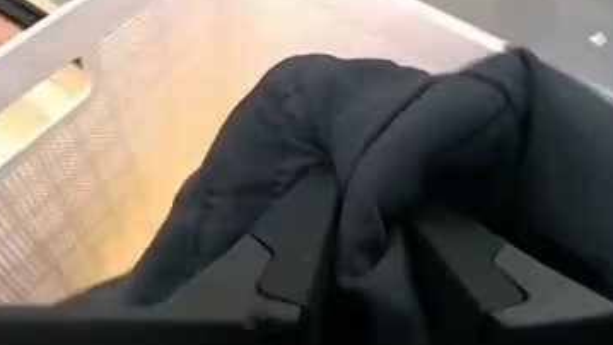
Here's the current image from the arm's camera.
Does the charcoal garment located at x=492, y=139 lie on the left-hand or right-hand side of the gripper?
[A] right
[B] left
[A]
gripper cam: up or down to line up with the charcoal garment located at x=492, y=139?
[A] down
[B] up
[B]
